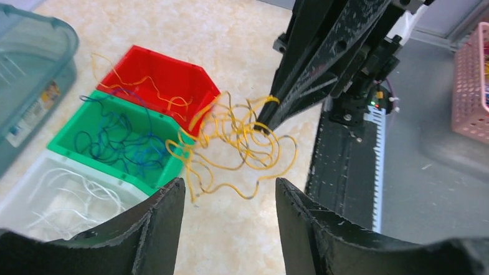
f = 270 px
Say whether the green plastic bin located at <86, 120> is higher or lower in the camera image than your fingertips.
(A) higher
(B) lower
A
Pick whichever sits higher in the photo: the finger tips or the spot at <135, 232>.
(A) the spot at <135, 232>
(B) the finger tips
B
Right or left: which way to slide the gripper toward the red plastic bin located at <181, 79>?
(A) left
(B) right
A
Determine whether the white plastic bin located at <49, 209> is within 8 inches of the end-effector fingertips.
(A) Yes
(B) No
B
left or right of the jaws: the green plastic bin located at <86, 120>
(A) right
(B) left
B
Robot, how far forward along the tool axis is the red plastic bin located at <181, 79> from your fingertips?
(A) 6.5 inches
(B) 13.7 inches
B
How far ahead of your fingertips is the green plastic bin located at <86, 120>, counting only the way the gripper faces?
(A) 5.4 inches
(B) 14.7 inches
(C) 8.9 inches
C
